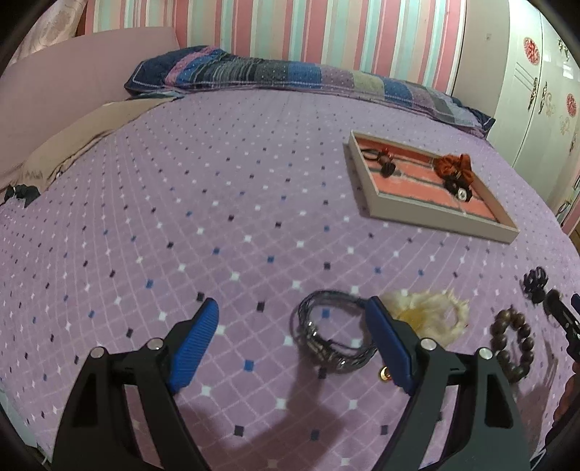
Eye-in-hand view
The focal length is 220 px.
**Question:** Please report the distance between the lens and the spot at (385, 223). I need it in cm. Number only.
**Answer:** 26

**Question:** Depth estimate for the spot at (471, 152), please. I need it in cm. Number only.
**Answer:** 61

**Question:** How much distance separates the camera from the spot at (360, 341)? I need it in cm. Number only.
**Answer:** 16

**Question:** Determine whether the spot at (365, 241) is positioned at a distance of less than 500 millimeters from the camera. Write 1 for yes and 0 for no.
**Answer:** 1

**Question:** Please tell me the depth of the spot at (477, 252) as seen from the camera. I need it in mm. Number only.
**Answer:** 238

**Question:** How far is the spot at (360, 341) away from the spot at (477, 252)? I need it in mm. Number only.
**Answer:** 237

